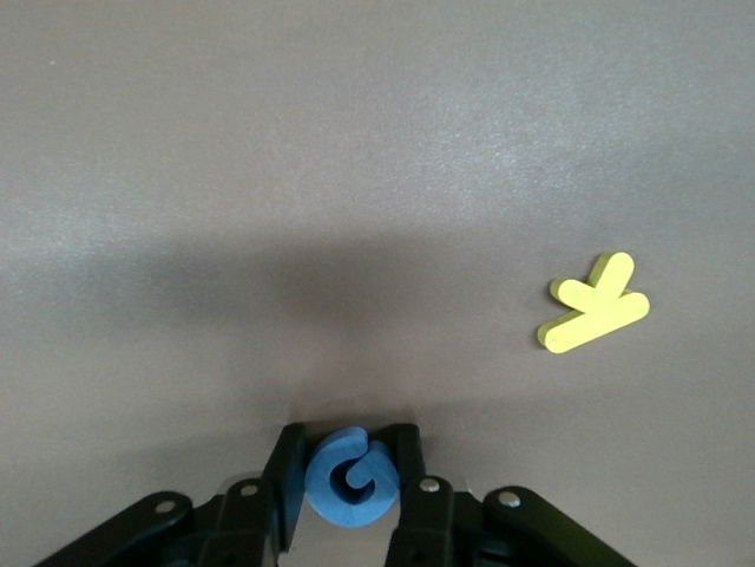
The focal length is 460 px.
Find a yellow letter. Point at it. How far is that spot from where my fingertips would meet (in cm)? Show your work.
Where the fingertips would meet: pixel (349, 451), depth ≈ 16.4 cm
Yellow letter: pixel (593, 304), depth ≈ 13.9 cm
Forward = object depth − fingertip depth = 13.9 − 16.4 = -2.5 cm
Right of the fingertips ≈ 7.6 cm
Down from the fingertips ≈ -5.4 cm
Distance = √(forward² + right² + down²) = √((-2.5)² + 7.6² + (-5.4)²) = 9.7 cm
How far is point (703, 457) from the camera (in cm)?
15.2
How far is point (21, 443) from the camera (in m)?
0.16
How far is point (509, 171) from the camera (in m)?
0.14
